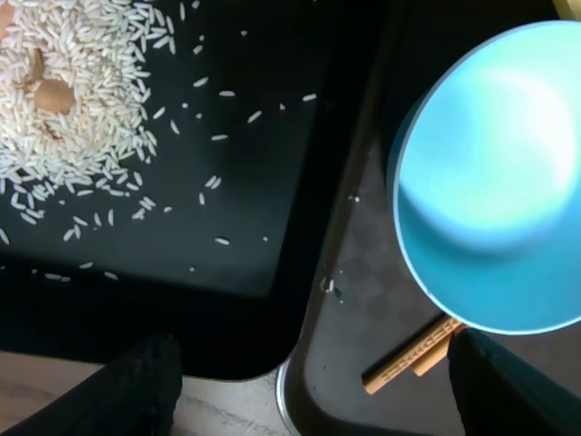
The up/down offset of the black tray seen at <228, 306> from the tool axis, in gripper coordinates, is 6.1 centimetres down.
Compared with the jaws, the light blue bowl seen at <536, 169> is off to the right.
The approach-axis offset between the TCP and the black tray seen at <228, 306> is 8.8 centimetres.
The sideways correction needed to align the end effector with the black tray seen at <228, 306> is 3.9 centimetres left.
